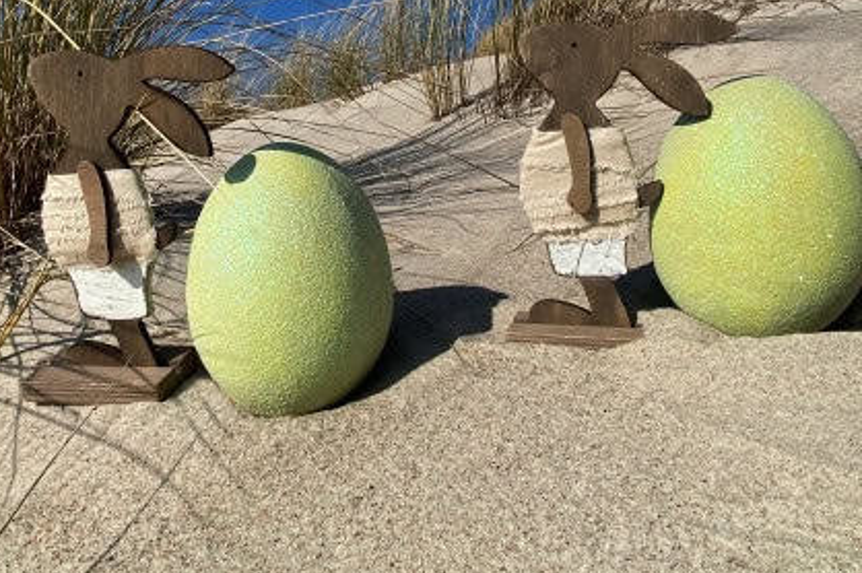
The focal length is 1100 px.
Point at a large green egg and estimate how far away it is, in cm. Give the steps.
Location: (287, 283)
Opposite edges: (287, 143), (289, 413)
Apparent size = √((289 − 287)² + (413 − 143)²) = 270 px
True size ≈ 14.8 cm
Distance = focal length × true size / apparent size = 1100 × 14.8 / 270 = 60.3 cm
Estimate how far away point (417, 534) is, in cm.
50.6
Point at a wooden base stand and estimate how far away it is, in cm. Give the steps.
Location: (106, 376)
Opposite edges: (21, 384), (199, 365)
Apparent size = √((199 − 21)² + (384 − 365)²) = 179 px
True size ≈ 10.6 cm
Distance = focal length × true size / apparent size = 1100 × 10.6 / 179 = 65.1 cm
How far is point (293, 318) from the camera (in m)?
0.591
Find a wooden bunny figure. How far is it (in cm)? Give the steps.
Location: (114, 215)
Opposite edges: (102, 400), (122, 58)
Apparent size = √((122 − 102)² + (400 − 58)²) = 343 px
True size ≈ 20.2 cm
Distance = focal length × true size / apparent size = 1100 × 20.2 / 343 = 64.8 cm
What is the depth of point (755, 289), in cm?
60.3
